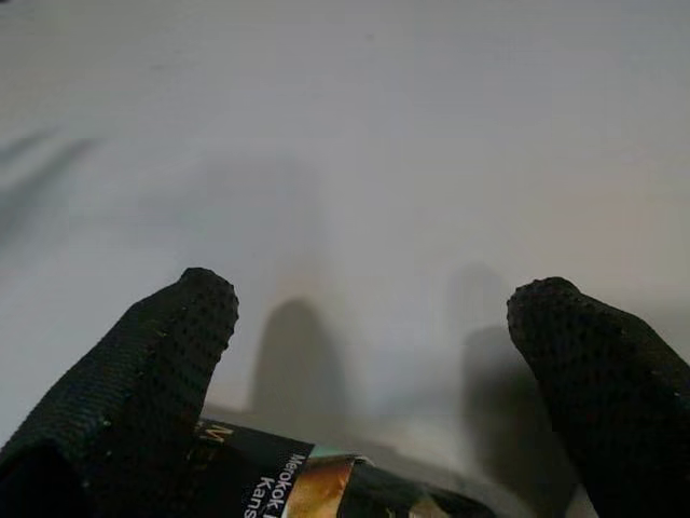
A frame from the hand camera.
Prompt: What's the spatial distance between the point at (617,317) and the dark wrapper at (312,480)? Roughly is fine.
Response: It comes to 0.06 m.

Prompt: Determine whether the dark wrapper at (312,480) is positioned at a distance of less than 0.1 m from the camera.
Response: Yep.

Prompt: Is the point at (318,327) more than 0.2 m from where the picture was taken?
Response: Nope.

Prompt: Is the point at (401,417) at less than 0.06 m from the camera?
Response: Nope.

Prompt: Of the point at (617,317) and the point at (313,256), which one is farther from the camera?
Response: Farther: the point at (313,256)

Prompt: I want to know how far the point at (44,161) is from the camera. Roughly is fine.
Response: About 0.22 m.

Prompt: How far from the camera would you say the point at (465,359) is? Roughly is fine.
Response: It's 0.12 m away.

